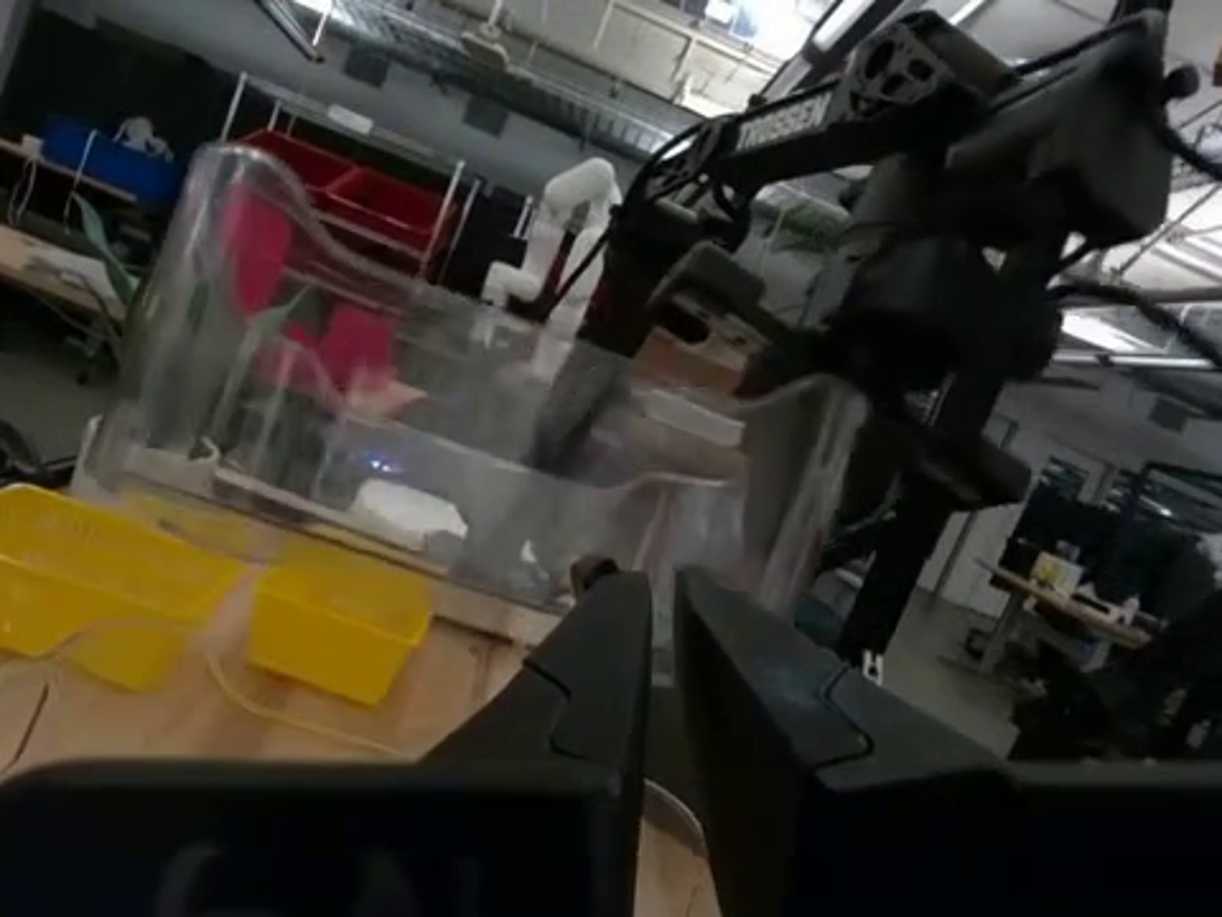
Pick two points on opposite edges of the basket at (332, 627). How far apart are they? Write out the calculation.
Physical size ≈ 11.1 cm
Edges: (258, 591), (417, 647)
Size in the image = √((417 - 258)² + (647 - 591)²) = 169 px
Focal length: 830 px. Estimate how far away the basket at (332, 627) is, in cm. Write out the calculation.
Distance from the camera = focal length × physical size / size in the image = 830 × 11.1 / 169 = 54.5 cm
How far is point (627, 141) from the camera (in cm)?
458.3
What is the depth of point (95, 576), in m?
0.550
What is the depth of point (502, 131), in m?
4.573
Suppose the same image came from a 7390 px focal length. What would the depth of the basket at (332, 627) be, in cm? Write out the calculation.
Distance from the camera = focal length × physical size / size in the image = 7390 × 11.1 / 169 = 485.4 cm
